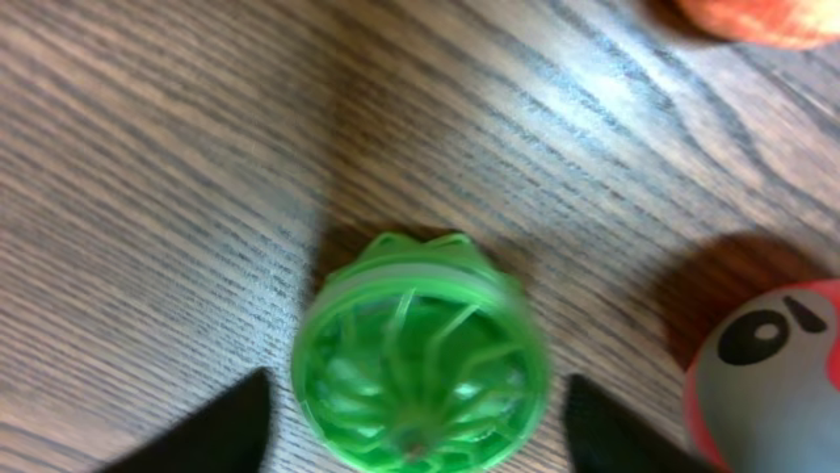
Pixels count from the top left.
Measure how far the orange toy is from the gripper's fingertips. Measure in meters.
Approximately 0.091 m
